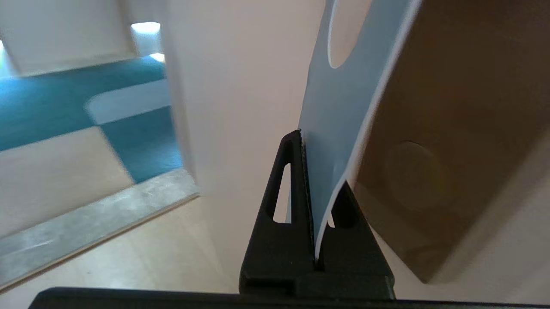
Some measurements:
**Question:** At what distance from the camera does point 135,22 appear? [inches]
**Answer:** 105.1

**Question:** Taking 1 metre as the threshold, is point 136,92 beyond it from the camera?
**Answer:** Yep.

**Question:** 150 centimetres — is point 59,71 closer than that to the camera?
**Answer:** Nope.

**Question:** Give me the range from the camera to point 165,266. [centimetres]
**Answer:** 105.2

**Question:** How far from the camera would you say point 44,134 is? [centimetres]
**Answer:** 165.0

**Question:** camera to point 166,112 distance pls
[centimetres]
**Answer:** 194.4

